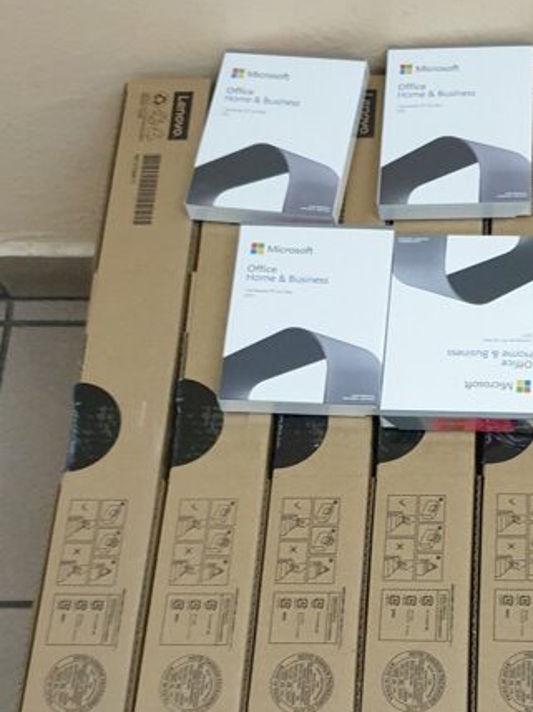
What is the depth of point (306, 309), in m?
0.916
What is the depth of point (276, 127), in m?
0.990
